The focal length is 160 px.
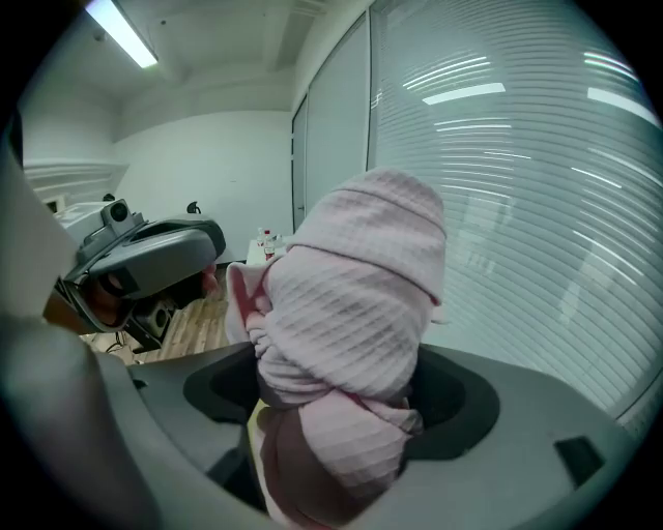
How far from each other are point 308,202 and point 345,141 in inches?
34.16

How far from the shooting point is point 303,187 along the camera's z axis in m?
1.701

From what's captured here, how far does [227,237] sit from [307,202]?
5.520ft

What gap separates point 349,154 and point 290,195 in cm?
192.6

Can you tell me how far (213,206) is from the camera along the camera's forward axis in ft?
6.745

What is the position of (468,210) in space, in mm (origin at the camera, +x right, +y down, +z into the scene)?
(351, -142, 315)

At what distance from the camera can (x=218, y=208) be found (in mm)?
2095

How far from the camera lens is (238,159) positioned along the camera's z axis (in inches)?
74.57

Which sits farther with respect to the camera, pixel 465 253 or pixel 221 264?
pixel 221 264

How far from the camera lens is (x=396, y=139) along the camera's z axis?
1.517 feet

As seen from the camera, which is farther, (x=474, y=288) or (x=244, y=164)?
(x=244, y=164)

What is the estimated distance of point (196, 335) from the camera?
1.248 meters

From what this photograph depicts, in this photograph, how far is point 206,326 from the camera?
4.528 feet

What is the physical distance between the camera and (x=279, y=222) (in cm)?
255.0

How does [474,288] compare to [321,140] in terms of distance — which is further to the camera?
[321,140]

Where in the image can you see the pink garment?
[353, 301]

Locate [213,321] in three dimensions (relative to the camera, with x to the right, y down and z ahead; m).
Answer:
(-1.317, 0.619, 1.464)

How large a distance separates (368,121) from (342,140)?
0.894 feet
